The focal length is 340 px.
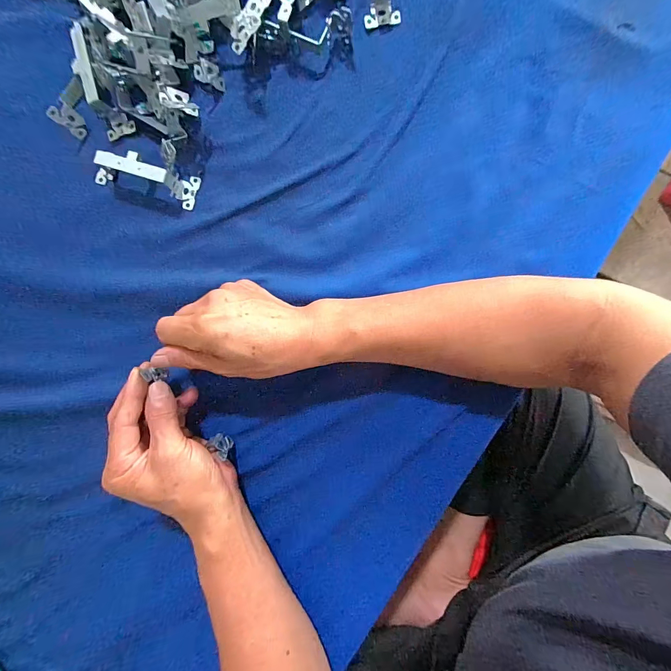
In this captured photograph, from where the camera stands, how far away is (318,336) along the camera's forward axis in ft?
0.893

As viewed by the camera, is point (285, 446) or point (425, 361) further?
point (285, 446)

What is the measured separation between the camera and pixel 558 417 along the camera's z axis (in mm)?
395

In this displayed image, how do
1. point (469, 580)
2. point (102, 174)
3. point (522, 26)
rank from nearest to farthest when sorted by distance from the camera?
point (522, 26) < point (102, 174) < point (469, 580)

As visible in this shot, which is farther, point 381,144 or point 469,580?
point 469,580

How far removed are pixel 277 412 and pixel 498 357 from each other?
214 millimetres

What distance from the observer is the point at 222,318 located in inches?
10.00

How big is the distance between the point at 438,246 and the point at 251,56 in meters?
0.251

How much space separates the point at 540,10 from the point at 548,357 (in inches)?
12.17

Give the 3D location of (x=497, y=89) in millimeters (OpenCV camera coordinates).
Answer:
(145, -221, 302)

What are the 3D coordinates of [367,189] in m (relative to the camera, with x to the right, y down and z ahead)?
(0.031, -0.138, 0.319)

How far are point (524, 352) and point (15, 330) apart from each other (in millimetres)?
594

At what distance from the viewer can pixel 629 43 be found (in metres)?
0.292

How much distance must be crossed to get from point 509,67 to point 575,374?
273 mm

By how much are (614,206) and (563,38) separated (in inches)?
6.12

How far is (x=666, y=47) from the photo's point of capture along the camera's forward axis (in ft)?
0.941

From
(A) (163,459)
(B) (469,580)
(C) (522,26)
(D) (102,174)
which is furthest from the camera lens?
(B) (469,580)

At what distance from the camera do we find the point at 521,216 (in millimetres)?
305

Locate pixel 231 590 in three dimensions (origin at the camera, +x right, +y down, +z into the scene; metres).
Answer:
(-0.087, 0.212, 0.280)

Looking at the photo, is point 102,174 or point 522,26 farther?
point 102,174

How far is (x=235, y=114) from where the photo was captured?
32.5 centimetres

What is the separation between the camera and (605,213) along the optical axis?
0.972 feet

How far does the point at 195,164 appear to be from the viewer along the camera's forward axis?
330 millimetres
